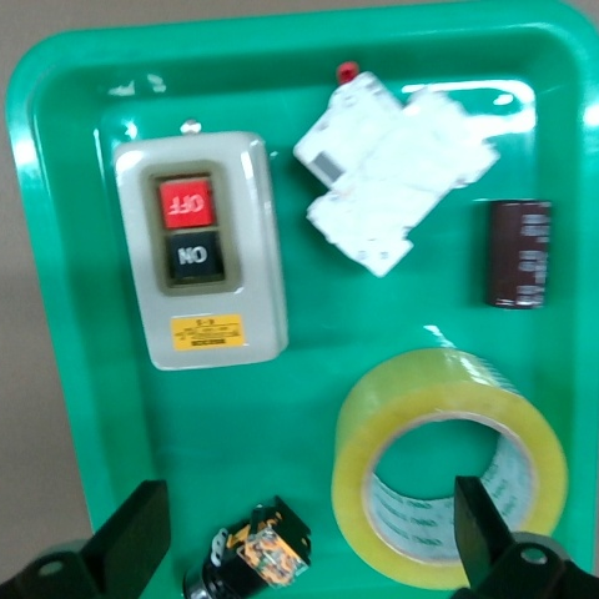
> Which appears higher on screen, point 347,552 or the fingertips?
The fingertips.
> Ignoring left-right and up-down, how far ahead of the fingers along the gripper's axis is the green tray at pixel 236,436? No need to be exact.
Roughly 10 cm.
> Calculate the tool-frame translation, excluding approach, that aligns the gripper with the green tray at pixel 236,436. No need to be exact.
5 cm to the left; 2 cm down.
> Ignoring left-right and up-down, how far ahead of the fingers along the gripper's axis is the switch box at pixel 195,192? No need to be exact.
Roughly 4 cm.
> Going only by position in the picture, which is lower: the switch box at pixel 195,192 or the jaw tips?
The jaw tips.
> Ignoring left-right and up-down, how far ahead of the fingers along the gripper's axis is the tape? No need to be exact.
Roughly 8 cm.
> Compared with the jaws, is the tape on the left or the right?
Right.
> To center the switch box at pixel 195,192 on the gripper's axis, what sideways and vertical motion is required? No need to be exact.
5 cm to the left; 10 cm up.
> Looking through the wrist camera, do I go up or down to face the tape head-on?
Down.
